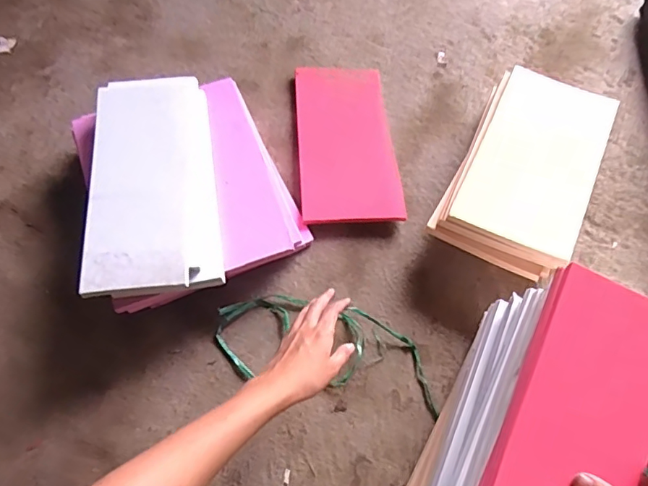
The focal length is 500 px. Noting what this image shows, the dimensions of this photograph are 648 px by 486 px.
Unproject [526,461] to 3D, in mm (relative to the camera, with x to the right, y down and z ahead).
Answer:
(150, 161, 363)

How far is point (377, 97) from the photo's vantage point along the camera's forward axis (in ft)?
2.660

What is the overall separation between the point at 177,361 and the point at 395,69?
58.2cm

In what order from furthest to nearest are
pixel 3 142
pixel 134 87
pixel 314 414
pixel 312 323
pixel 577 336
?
pixel 3 142
pixel 134 87
pixel 314 414
pixel 312 323
pixel 577 336

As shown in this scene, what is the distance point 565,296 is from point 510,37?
2.097 feet

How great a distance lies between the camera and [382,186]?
72.9 centimetres

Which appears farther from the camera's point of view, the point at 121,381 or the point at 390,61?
the point at 390,61

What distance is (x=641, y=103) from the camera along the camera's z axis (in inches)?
31.84

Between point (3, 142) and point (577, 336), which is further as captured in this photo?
point (3, 142)

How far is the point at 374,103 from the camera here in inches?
31.68

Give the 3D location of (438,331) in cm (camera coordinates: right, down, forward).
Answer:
(15.2, 11.7, 65.2)

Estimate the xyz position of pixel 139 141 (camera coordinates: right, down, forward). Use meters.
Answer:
(-0.233, -0.129, 0.638)

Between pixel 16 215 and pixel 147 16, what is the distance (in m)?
0.427

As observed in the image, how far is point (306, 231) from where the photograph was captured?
69.1cm

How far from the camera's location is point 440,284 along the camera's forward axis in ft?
2.192

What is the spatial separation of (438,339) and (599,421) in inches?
10.79

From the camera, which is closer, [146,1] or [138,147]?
[138,147]

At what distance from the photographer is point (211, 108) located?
0.695 metres

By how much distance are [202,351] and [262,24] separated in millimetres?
585

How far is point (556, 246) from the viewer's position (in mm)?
611

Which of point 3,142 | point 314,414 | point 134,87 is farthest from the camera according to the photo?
point 3,142

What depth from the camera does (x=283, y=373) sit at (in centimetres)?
45.7

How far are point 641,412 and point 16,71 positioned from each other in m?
0.958
